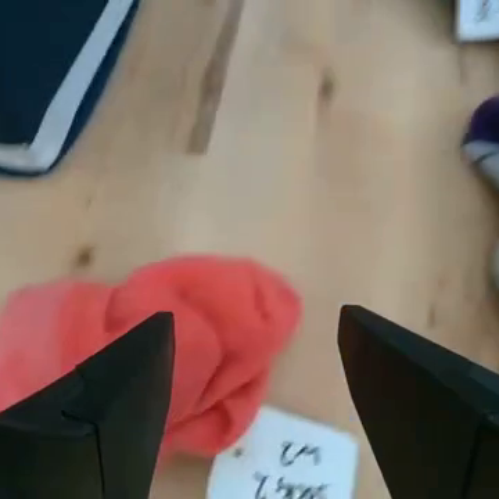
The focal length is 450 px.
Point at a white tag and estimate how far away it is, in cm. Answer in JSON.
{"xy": [291, 459], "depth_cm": 15.0}
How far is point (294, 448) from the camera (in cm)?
15.1
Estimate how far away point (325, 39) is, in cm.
23.4
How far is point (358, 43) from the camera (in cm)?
23.4
